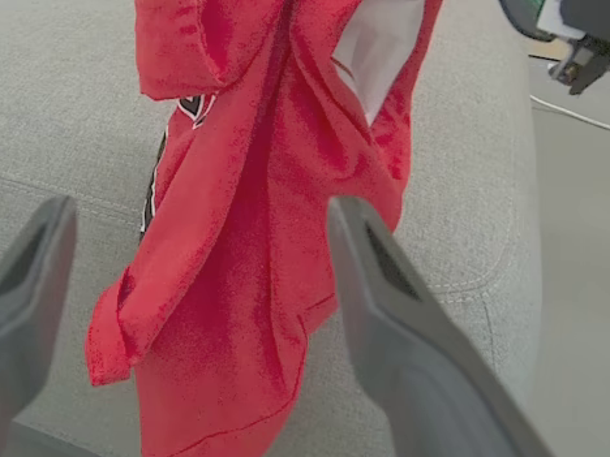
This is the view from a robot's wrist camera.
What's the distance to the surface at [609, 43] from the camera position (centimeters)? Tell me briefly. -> It's about 20.8 cm away.
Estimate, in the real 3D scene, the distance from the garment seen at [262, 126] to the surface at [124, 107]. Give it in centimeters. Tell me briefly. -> About 19.2 cm.
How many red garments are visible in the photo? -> There is one red garment visible.
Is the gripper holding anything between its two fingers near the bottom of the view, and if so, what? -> The gripper does not appear to be holding anything, as its fingers are open above the red fabric.
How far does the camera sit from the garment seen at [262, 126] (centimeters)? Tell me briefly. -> Approximately 27.1 cm.
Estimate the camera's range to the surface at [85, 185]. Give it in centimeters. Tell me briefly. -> 38.6 cm.
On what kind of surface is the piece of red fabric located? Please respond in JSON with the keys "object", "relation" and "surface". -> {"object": "red fabric", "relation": "on", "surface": "grey upholstered surface"}
